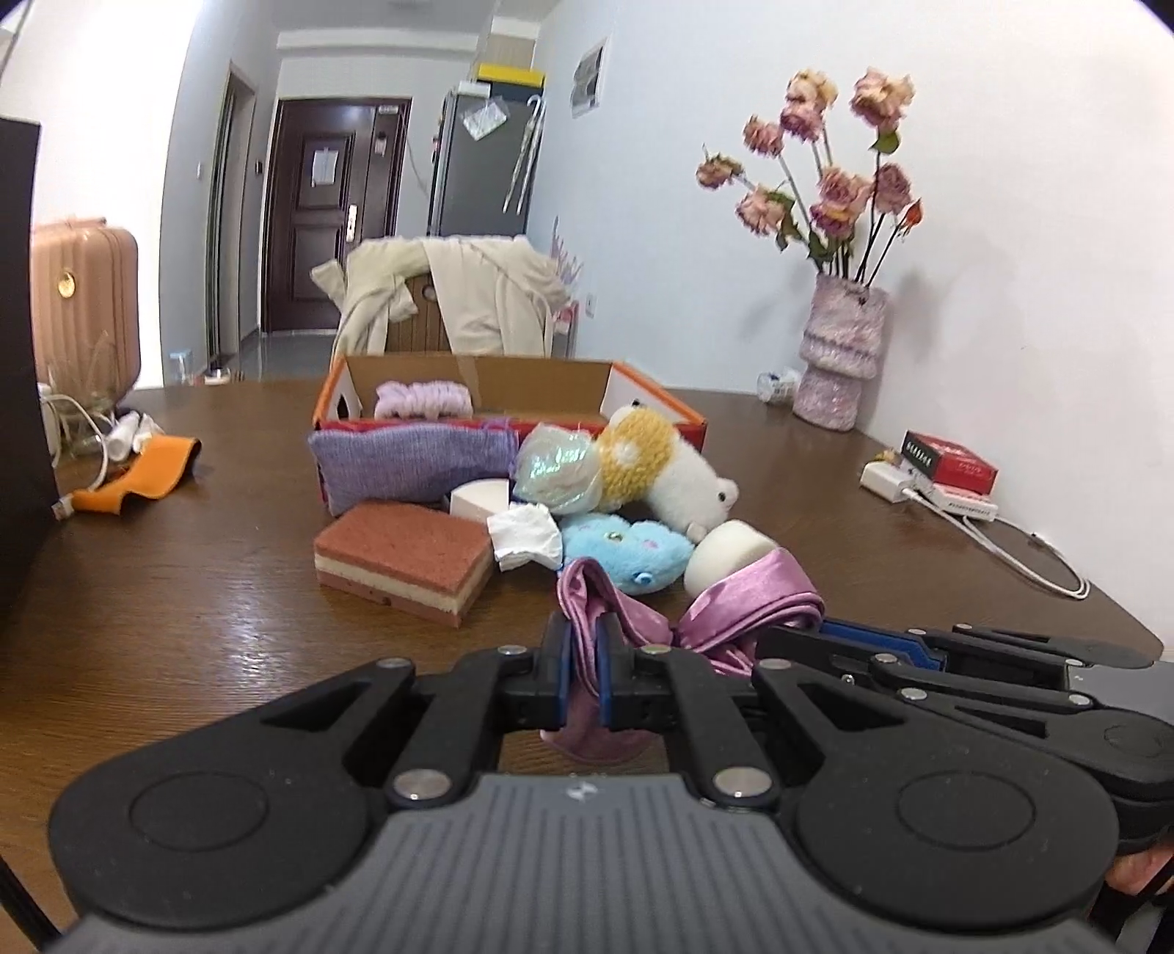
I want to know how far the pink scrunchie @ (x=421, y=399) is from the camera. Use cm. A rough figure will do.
I'd estimate 52 centimeters.
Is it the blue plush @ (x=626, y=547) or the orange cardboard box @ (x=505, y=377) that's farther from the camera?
the orange cardboard box
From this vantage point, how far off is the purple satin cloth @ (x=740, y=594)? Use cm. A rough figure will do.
Looks like 18 centimeters.
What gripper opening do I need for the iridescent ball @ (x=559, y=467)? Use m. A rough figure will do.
0.05 meters or so.
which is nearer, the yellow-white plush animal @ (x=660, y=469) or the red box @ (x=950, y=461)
the yellow-white plush animal
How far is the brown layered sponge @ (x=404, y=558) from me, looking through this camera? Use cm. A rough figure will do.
It's roughly 29 centimeters from the lens.
